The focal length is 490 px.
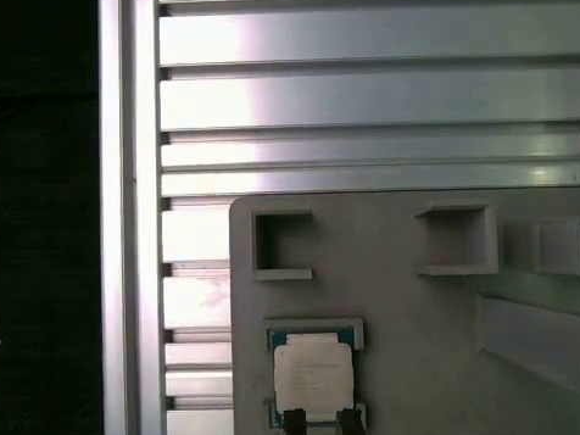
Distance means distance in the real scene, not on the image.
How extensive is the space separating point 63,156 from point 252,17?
99.9 centimetres

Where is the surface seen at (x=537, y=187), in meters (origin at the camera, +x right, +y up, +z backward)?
(0.148, 0.018, -0.287)

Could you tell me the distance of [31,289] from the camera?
1.132 m

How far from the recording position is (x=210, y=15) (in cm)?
30.4

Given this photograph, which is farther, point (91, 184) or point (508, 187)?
point (91, 184)

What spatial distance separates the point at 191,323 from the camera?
0.287 metres

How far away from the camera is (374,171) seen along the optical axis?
0.291 m

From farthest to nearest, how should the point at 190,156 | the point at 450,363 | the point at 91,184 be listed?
1. the point at 91,184
2. the point at 190,156
3. the point at 450,363

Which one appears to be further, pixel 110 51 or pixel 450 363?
pixel 110 51

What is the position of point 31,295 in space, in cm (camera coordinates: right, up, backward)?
(-61.3, -18.5, -113.1)

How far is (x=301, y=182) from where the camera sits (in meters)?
0.291

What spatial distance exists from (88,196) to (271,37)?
97.0cm

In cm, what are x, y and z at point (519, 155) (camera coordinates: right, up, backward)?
(13.7, 3.7, -28.8)

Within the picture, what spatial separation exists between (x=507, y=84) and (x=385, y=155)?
84mm

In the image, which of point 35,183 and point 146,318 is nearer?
point 146,318

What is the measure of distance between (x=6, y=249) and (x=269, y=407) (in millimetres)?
1104

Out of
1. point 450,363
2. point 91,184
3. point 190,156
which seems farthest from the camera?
point 91,184

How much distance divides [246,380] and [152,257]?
9.2 cm

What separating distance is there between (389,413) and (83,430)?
1.053m

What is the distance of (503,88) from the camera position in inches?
11.46

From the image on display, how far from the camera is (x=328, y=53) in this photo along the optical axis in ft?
0.971

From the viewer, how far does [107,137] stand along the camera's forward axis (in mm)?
295

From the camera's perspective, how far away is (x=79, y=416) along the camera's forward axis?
1.096 m
